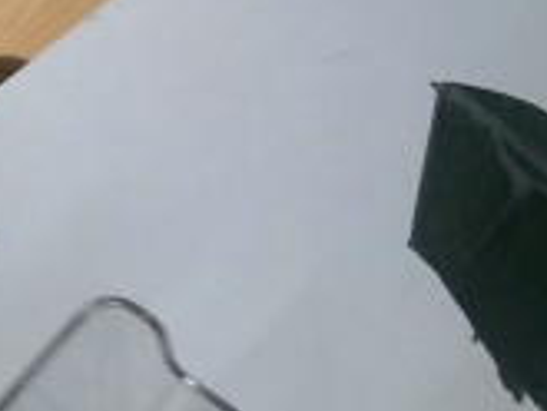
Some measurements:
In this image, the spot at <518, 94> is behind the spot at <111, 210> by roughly 7.2 centimeters.
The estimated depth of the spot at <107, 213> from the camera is 27.3 centimeters.
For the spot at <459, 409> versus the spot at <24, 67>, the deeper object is the spot at <24, 67>.
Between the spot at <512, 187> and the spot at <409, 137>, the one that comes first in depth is the spot at <512, 187>.
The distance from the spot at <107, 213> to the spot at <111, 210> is 0.2 centimeters.
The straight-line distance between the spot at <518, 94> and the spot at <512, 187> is 26.7 centimeters.
